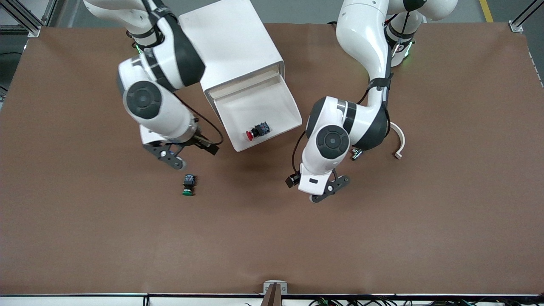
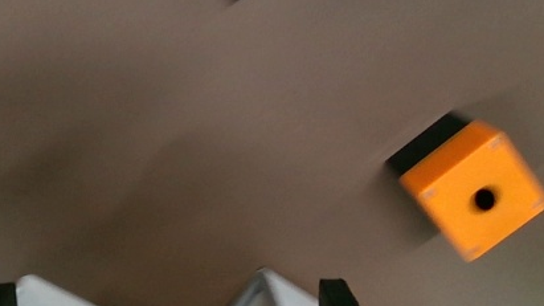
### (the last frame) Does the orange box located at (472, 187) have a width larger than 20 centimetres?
No.

